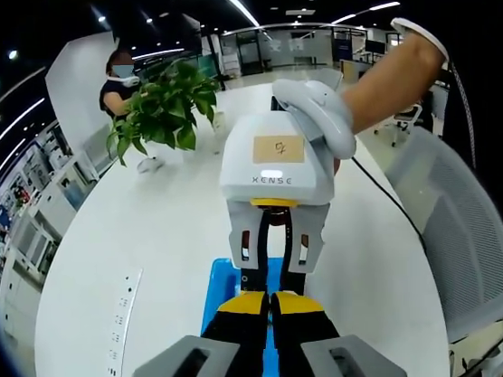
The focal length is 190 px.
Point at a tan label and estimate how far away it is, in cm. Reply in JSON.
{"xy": [270, 148], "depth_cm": 9.3}
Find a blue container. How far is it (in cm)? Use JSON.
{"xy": [225, 277], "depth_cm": 29.1}
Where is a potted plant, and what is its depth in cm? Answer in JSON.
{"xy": [161, 118], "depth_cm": 43.2}
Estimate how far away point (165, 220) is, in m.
0.42
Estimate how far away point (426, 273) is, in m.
0.24
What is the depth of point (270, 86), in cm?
131.6
